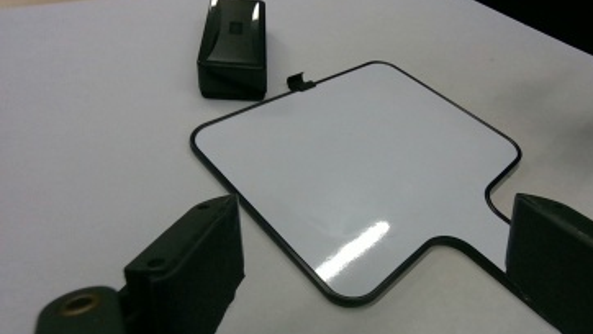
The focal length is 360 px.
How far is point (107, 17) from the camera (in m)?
0.320
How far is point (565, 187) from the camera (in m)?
0.271
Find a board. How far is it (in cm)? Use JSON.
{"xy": [353, 164], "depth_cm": 24.0}
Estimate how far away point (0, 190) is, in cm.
18.4
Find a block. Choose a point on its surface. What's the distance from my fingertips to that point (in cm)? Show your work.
Where the fingertips would meet: pixel (377, 212), depth ≈ 11.4 cm
Block: pixel (231, 45), depth ≈ 27.1 cm
Ahead = object depth − fingertip depth = 27.1 − 11.4 = 15.7 cm
Right of the fingertips ≈ -9.8 cm
Down from the fingertips ≈ -11.8 cm
Distance = √(ahead² + right² + down²) = √(15.7² + (-9.8)² + (-11.8)²) = 21.9 cm
